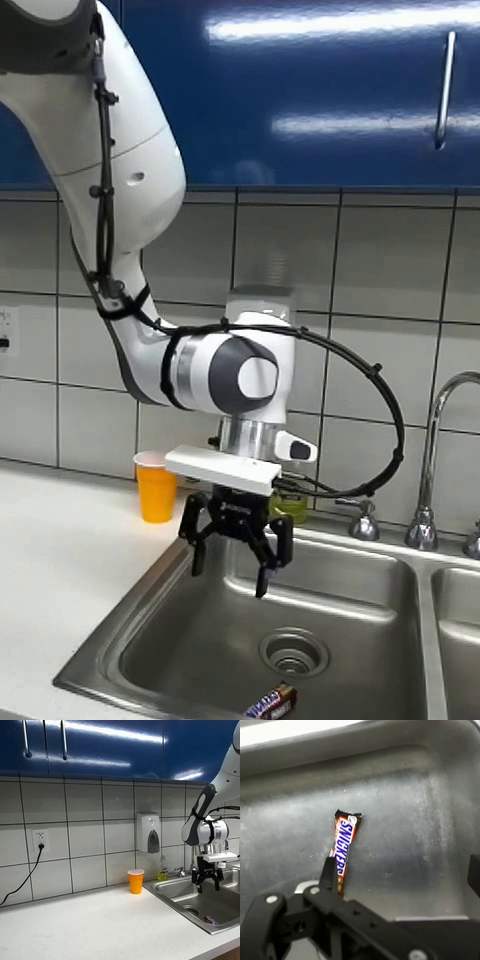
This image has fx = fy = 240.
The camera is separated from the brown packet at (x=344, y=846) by 333 mm.
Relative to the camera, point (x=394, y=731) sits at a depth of 248 mm.
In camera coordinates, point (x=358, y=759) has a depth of 328 mm.
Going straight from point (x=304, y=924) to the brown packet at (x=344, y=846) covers 225 mm.
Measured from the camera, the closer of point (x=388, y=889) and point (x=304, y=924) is point (x=304, y=924).
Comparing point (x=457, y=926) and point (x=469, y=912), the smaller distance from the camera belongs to point (x=457, y=926).
